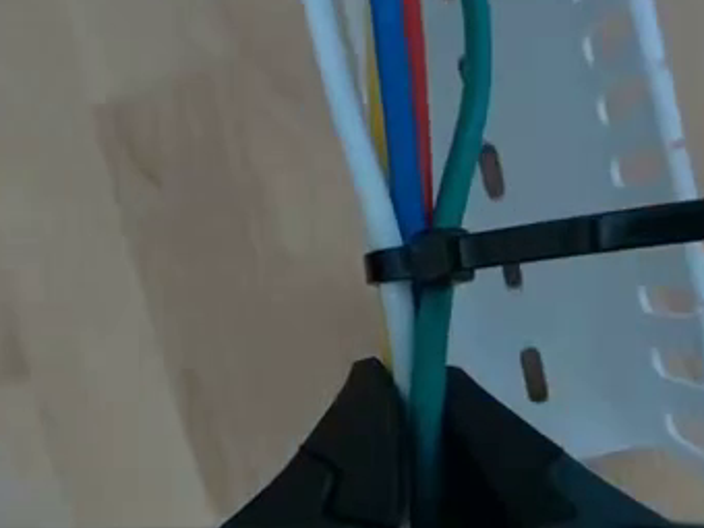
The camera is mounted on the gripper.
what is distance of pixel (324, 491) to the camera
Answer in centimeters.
6.4
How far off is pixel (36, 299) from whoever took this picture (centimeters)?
19.8
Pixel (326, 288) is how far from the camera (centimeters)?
18.2
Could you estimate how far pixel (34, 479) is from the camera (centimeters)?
19.9
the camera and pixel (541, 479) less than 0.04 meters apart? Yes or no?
No.
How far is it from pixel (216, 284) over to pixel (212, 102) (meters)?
0.050
